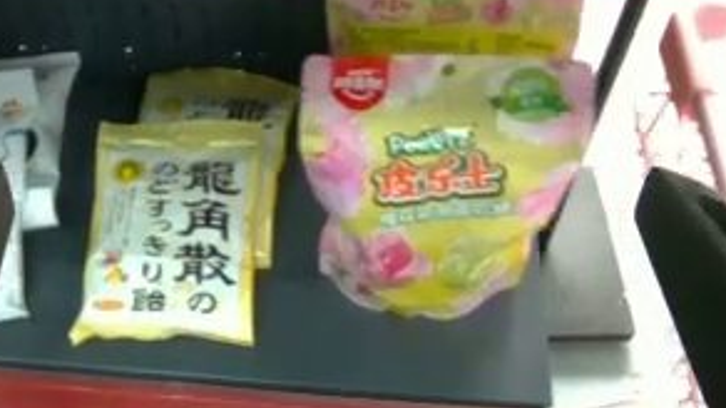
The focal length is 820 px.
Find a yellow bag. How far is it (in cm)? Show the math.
Position in the image: (170, 262)
Opposite edges: (89, 229), (253, 239)
Span in pixels = √((253 − 89)² + (239 − 229)²) = 164 px
Real span ≈ 12.6 cm
Distance from the camera = focal length × real span / span in pixels = 820 × 12.6 / 164 = 63.0 cm
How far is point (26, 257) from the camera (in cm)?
63.9
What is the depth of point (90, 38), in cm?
70.9
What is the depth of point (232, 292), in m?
0.602
